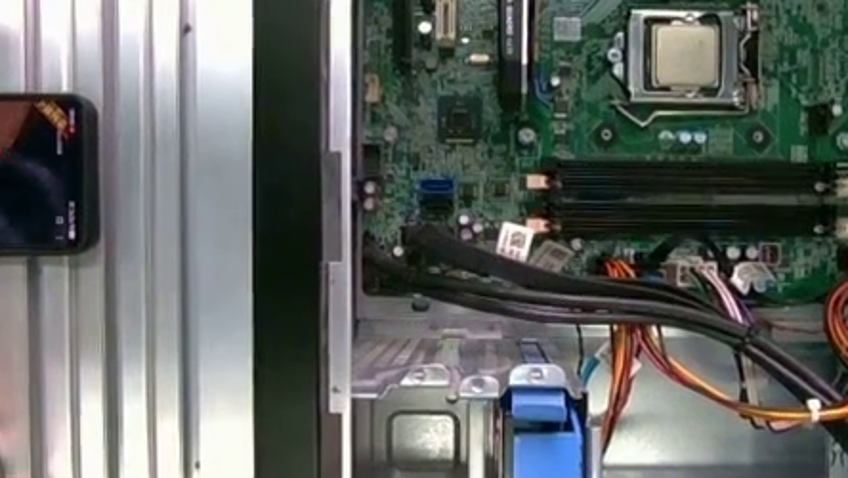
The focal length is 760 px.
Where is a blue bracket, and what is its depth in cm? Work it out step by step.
Pixel: (549, 434)
Opposite edges: (515, 455), (581, 451)
Apparent size = sqrt((581 - 515)^2 + (455 - 451)^2) = 66 px
Real size: about 2.1 cm
Depth = focal length * real size / apparent size = 760 * 2.1 / 66 = 24.2 cm
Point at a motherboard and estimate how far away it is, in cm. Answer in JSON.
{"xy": [612, 43], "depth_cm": 36.5}
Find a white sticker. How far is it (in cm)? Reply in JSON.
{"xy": [514, 243], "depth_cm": 29.9}
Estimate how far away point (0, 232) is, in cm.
37.0
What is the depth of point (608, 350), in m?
0.323
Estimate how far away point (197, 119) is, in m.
0.383
